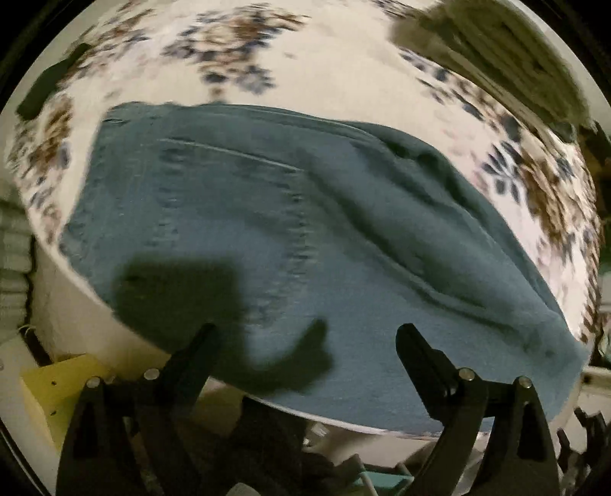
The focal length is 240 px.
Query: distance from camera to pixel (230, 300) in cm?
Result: About 17.6 cm.
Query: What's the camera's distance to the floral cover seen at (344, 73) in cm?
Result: About 20.3 cm.
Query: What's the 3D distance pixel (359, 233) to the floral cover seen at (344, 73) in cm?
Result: About 20.6 cm.
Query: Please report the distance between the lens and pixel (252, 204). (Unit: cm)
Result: About 18.0 cm.
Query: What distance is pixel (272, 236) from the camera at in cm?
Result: About 17.9 cm.
